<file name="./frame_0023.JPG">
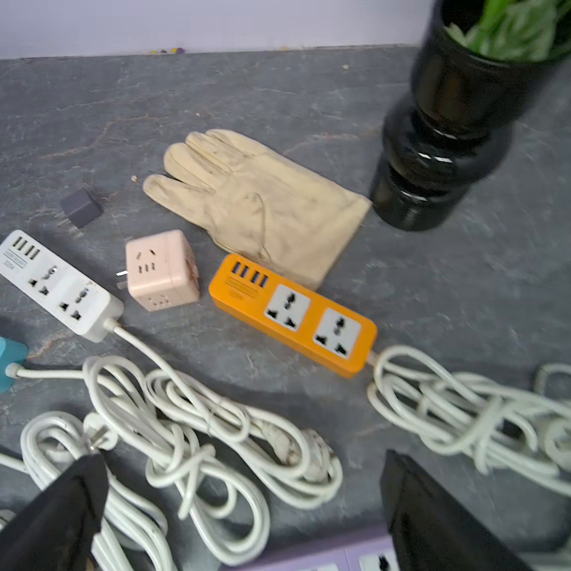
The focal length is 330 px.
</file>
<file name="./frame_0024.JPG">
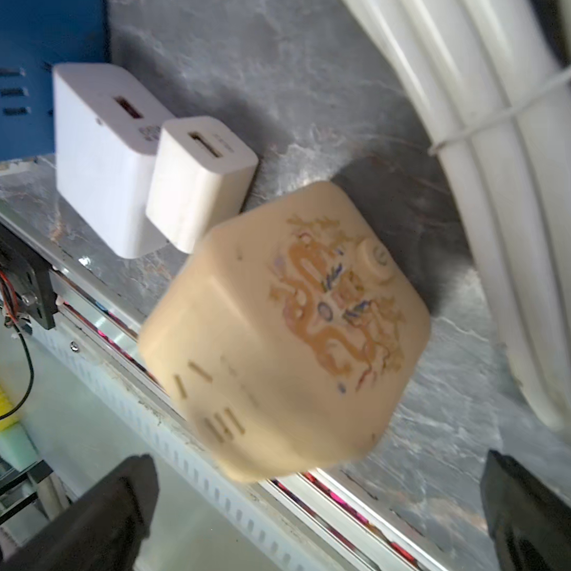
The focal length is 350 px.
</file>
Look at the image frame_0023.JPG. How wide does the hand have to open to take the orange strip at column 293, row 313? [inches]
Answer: Roughly 2.0 in.
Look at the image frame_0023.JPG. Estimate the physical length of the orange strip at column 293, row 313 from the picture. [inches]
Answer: Roughly 6.2 in.
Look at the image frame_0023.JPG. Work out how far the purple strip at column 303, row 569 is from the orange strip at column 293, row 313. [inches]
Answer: 7.3 in
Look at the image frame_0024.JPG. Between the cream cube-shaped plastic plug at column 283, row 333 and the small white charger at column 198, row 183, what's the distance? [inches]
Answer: Somewhere around 2.3 in.
